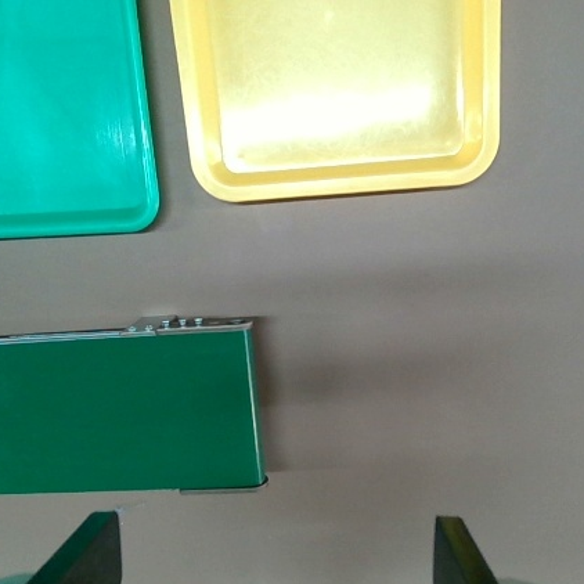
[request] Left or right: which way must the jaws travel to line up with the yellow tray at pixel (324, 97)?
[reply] Right
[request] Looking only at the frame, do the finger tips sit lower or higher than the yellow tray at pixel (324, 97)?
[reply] Lower
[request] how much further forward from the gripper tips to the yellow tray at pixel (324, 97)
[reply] 33.6 cm
